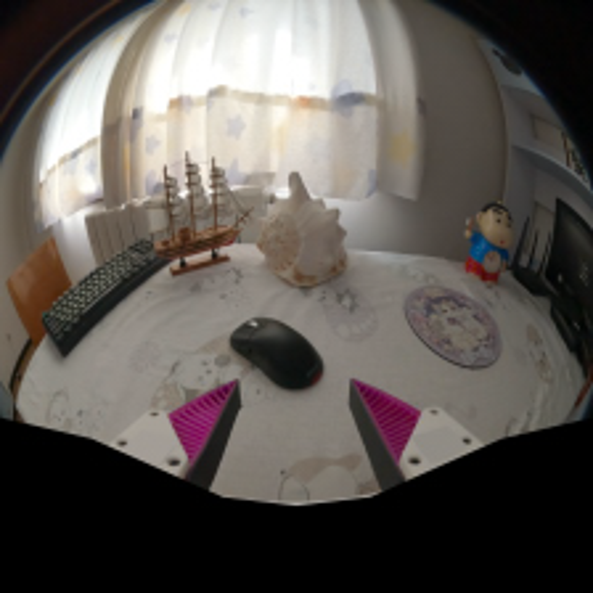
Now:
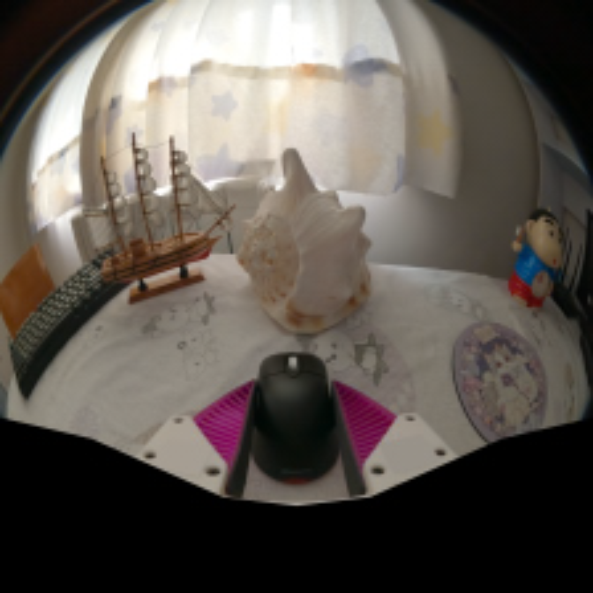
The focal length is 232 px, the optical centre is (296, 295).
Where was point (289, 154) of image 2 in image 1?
[293, 175]
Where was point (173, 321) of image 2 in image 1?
[213, 283]
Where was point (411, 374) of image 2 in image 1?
[374, 309]
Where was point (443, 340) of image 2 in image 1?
[398, 293]
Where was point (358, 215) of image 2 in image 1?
[335, 213]
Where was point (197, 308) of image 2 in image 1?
[229, 275]
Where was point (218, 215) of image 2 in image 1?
[241, 214]
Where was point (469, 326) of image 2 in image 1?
[421, 288]
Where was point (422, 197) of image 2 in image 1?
[392, 200]
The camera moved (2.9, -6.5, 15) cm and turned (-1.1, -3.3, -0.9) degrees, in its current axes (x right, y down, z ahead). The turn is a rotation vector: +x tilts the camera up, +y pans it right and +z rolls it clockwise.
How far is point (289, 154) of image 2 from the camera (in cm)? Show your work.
Same point in image 1: (293, 175)
Lens distortion: too large to triangulate
Depth by eye ~ 23.1 cm
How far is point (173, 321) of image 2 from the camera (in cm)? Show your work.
Same point in image 1: (213, 283)
Lens distortion: too large to triangulate
Depth by eye ~ 26.6 cm
